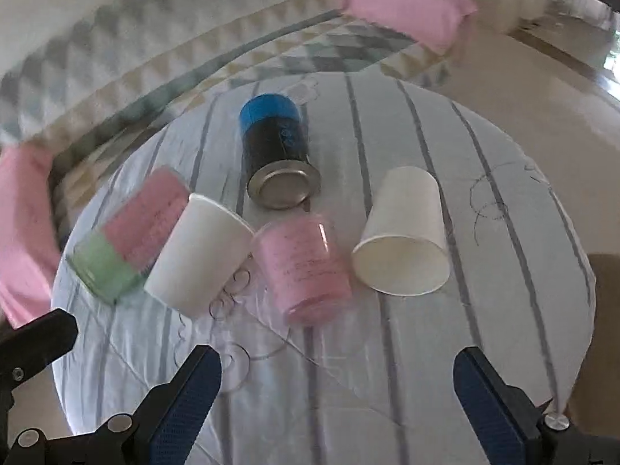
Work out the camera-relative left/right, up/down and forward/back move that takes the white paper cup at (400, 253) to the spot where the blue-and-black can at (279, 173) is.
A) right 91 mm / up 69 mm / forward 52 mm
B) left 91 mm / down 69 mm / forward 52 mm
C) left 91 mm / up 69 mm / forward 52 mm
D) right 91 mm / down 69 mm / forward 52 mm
C) left 91 mm / up 69 mm / forward 52 mm
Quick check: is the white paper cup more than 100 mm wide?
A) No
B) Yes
A) No
